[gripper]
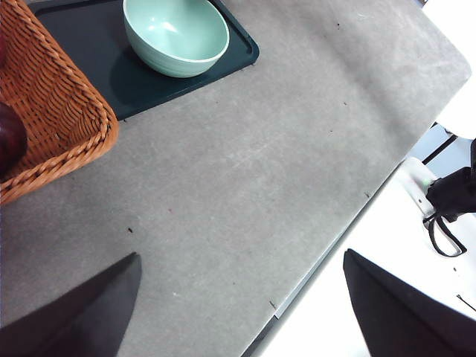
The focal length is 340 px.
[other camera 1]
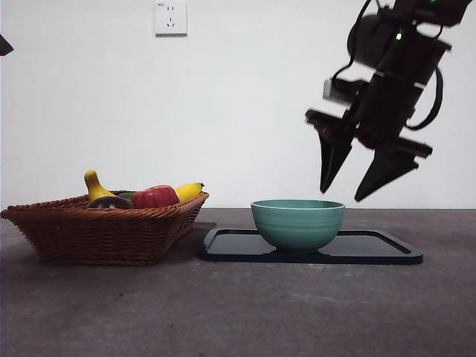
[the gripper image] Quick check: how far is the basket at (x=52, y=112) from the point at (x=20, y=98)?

0.037 m

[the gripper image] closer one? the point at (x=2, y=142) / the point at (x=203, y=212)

the point at (x=2, y=142)

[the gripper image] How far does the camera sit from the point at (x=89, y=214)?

0.308 m

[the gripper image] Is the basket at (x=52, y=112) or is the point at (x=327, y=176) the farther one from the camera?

the point at (x=327, y=176)

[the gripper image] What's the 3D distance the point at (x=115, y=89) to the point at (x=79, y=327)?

0.332 m

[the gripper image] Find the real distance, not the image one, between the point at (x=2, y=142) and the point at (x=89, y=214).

0.092 m

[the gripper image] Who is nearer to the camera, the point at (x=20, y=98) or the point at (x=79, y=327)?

the point at (x=79, y=327)

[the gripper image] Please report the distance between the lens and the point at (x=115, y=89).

0.371 m

